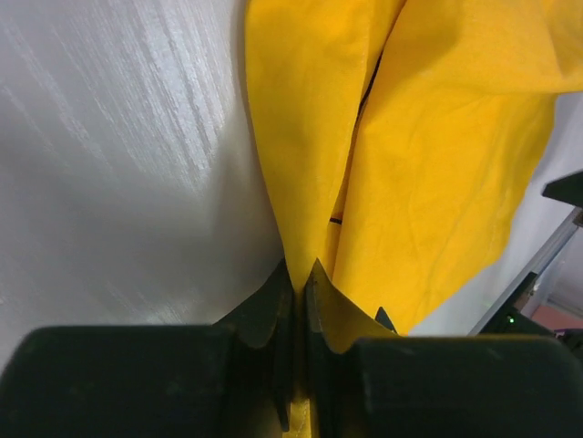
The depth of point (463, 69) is 5 inches.
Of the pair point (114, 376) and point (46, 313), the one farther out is point (46, 313).
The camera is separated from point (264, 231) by 5 inches.
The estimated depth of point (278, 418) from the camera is 3 inches.
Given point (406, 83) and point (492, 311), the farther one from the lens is point (492, 311).
